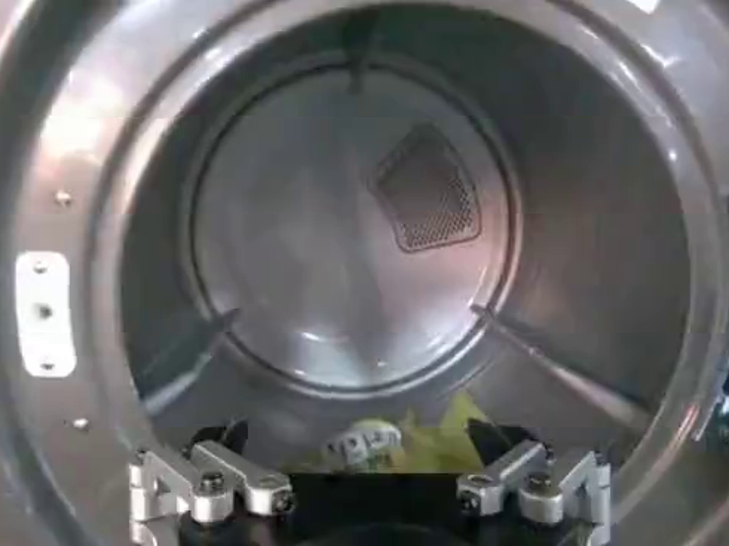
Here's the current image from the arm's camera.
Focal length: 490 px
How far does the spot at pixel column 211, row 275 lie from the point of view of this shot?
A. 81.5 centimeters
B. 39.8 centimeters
A
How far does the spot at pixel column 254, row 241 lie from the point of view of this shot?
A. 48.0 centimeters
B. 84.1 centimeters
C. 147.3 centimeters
B
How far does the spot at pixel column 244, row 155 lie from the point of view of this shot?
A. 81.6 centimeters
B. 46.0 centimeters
A
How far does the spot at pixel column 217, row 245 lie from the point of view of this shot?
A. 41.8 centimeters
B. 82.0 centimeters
B
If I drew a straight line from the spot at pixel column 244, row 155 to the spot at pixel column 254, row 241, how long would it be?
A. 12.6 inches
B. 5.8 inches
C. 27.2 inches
B
